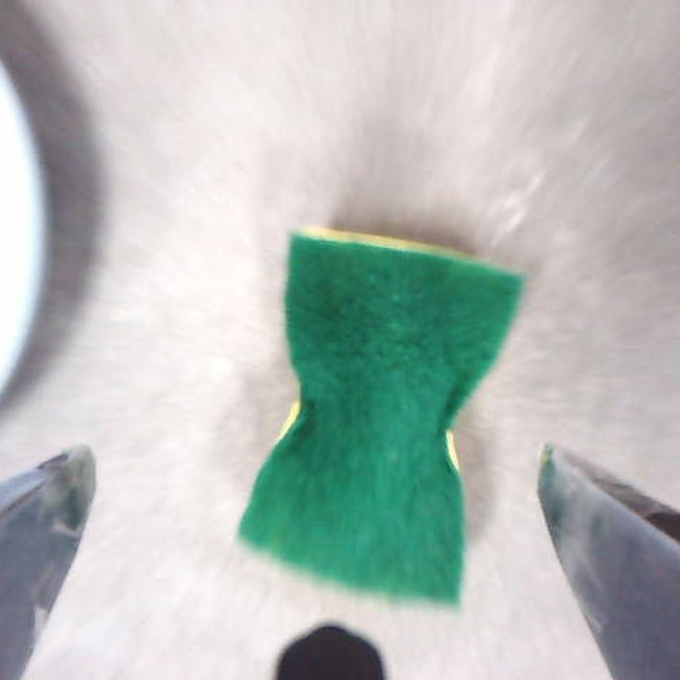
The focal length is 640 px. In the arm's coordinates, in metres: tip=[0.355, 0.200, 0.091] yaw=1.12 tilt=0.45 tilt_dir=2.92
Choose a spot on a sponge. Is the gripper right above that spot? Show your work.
Sponge: pixel (398, 325)
Spot straight below the gripper: (335, 440)
Error right in the picture: about 0.017 m
Error up in the picture: about 0.032 m
Picture right, in the arm's axes = (cos(yaw), sin(yaw)) = (cos(1.12), sin(1.12)) = (0.436, 0.900)
Picture up, in the arm's axes = (-sin(yaw), cos(yaw)) = (-0.900, 0.436)
Move = error right * picture right + error up * picture up = 0.017 * (0.436, 0.900) + 0.032 * (-0.900, 0.436) = (-0.021, 0.029) m
New position = tip + move = (0.355, 0.200) + (-0.021, 0.029) = (0.334, 0.229) m
Length of the move = sqrt((-0.021)^2 + 0.029^2) = 0.036 m
Lined up (within 0.02 m)? 0.036 >= 0.02, so no
